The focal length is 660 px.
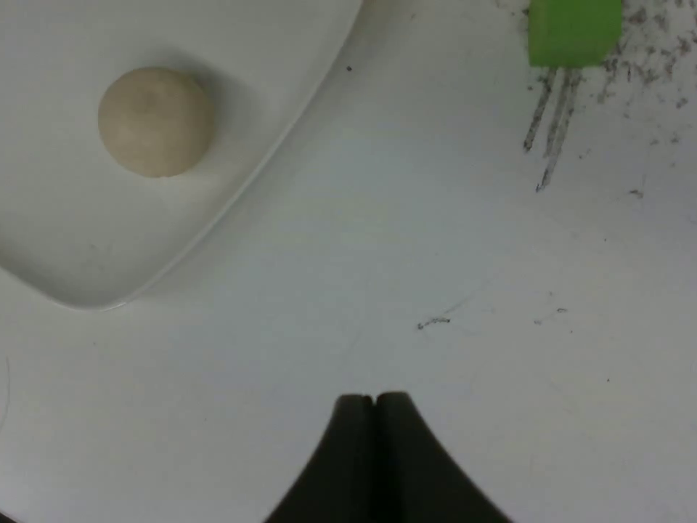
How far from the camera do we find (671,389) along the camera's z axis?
1.049 feet

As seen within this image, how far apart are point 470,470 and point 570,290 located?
101 millimetres

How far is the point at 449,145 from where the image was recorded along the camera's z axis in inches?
13.34

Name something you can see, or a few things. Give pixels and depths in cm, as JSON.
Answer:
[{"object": "white tablecloth", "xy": [518, 327], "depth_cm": 32.6}]

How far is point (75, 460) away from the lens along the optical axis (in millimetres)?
322

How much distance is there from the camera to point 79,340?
330mm

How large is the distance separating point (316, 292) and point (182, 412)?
89 mm

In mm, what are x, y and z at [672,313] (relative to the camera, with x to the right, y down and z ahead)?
(159, 25, 325)

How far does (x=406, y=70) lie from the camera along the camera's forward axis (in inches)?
13.57

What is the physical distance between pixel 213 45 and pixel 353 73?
0.074m

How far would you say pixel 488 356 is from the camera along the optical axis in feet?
1.064

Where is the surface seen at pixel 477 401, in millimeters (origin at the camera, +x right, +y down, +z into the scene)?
(63, 68, 321)

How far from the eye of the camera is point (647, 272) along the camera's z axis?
328 mm

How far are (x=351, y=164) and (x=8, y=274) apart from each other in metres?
0.180

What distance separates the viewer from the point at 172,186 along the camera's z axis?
337mm
